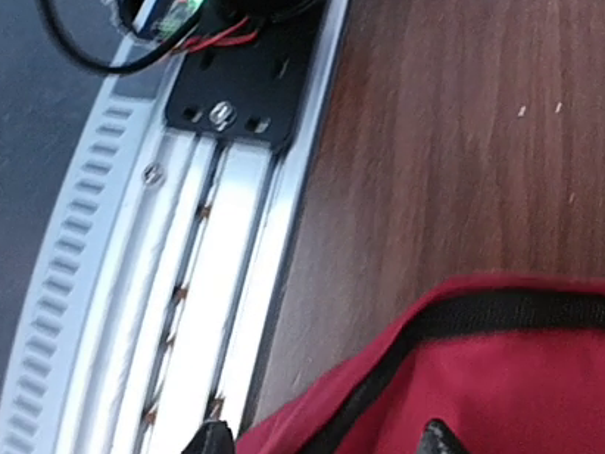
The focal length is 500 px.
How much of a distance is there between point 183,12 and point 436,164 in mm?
178

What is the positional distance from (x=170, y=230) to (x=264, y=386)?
8.8 centimetres

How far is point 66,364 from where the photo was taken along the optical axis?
227 mm

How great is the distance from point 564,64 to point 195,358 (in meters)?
0.251

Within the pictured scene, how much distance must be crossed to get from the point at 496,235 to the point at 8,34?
336 mm

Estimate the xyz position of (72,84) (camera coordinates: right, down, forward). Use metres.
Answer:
(-0.139, -0.083, 0.271)

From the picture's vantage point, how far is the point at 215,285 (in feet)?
0.765

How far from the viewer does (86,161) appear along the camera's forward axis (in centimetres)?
25.6

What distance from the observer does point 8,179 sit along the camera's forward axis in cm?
25.8

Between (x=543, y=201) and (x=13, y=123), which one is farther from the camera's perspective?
(x=13, y=123)

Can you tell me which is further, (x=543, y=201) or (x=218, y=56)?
(x=218, y=56)

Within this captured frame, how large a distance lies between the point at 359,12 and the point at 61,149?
0.189 m

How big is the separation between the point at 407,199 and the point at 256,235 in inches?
2.90

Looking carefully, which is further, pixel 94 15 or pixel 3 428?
pixel 94 15

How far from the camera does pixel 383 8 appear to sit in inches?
10.47

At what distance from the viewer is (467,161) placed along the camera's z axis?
23.7 cm

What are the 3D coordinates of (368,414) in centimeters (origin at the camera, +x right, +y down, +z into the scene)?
(1.8, 5.4, 13.5)

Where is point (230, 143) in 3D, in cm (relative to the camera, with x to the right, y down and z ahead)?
(-3.7, -4.2, 25.0)

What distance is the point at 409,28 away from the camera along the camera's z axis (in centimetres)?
26.0

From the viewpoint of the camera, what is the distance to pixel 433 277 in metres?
0.224

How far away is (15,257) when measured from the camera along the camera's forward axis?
0.802 feet
